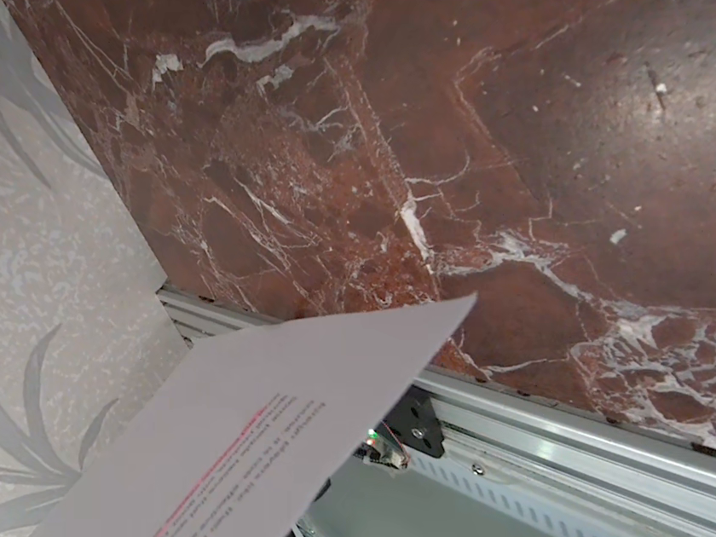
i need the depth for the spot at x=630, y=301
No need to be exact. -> Around 0.30 m
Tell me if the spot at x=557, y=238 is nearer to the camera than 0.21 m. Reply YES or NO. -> NO
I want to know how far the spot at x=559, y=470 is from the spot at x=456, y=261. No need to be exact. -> Around 0.16 m
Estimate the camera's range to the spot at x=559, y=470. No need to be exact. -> Around 0.42 m
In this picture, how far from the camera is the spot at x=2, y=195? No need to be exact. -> Around 0.58 m
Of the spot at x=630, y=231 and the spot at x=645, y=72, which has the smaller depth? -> The spot at x=645, y=72
